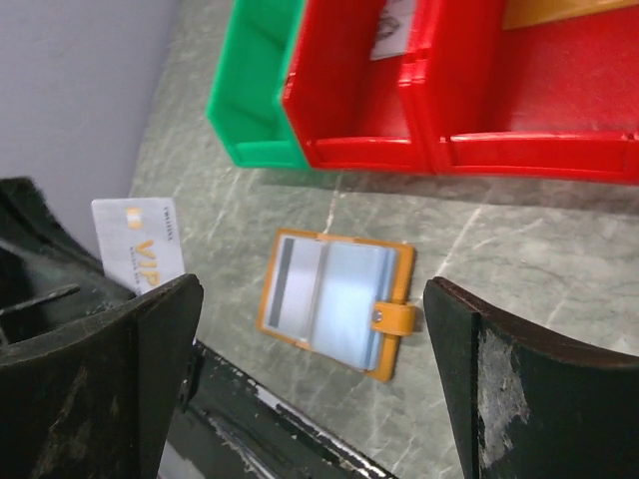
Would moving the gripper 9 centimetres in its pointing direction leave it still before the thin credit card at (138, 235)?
no
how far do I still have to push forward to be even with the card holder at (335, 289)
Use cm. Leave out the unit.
9.2
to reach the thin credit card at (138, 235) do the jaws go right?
no
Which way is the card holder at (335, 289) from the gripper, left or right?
right
